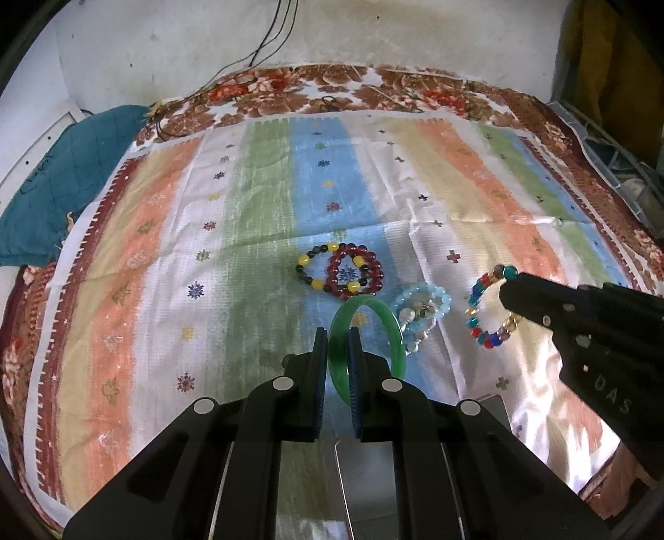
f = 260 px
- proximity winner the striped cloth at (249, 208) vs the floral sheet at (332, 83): striped cloth
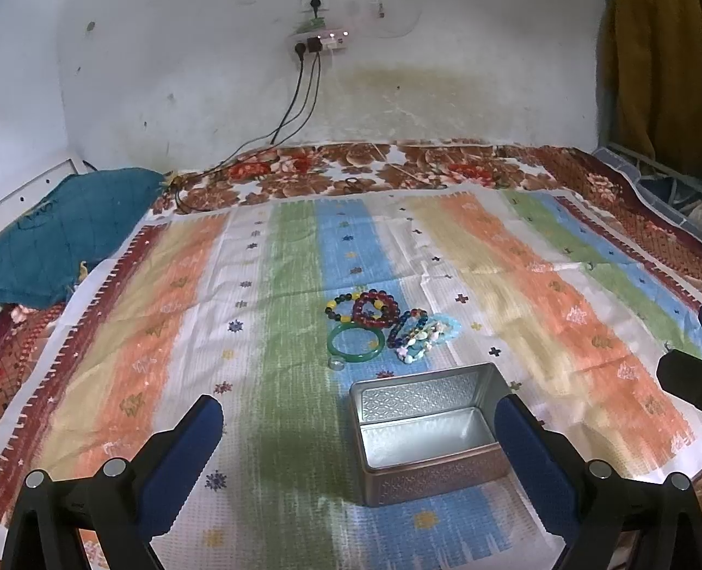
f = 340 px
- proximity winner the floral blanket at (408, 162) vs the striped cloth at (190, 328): striped cloth
